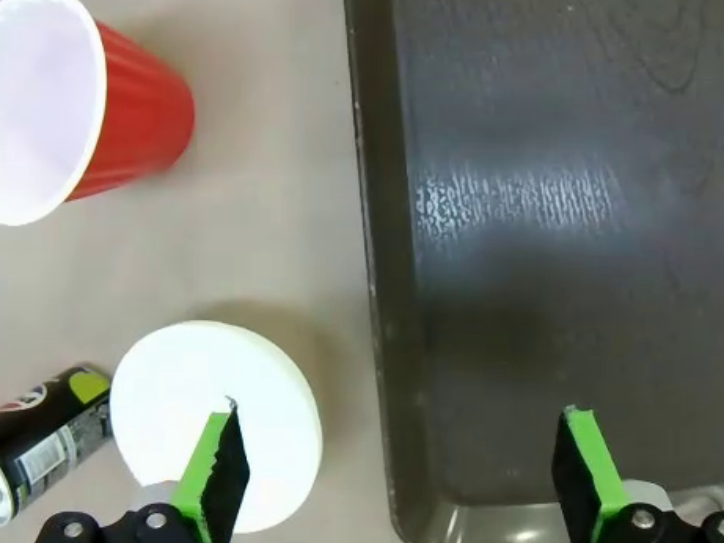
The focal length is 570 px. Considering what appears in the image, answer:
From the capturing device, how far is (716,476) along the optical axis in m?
0.266

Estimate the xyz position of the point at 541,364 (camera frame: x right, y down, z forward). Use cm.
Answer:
(9.0, 4.7, 27.5)

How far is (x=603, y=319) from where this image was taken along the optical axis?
26.5 cm

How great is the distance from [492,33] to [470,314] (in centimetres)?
13.8

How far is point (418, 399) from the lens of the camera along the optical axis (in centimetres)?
28.6

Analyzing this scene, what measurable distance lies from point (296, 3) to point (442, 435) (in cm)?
23.8

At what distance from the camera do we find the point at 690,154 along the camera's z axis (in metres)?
0.242

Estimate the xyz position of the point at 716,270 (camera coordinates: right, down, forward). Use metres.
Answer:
(0.179, 0.000, 0.249)

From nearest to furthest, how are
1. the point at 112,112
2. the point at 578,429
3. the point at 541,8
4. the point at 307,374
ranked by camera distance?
1. the point at 578,429
2. the point at 112,112
3. the point at 541,8
4. the point at 307,374

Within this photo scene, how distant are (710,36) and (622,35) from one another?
0.160 ft

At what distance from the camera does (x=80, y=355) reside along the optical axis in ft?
1.084

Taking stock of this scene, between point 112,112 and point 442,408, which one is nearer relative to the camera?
point 112,112

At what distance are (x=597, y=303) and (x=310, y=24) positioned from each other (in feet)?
0.661

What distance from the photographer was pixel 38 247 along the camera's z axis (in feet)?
1.064

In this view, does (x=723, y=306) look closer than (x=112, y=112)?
No

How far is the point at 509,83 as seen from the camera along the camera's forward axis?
0.255 metres

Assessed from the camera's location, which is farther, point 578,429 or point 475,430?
point 475,430

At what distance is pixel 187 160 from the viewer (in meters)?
0.295

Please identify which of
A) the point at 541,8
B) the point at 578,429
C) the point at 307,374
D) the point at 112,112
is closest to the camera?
the point at 578,429

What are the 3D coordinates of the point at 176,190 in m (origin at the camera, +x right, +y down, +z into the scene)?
(-0.102, -0.044, 0.299)

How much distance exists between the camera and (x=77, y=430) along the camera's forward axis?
28.2 cm

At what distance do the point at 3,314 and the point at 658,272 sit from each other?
40.4 centimetres

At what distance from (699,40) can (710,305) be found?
13.5 cm
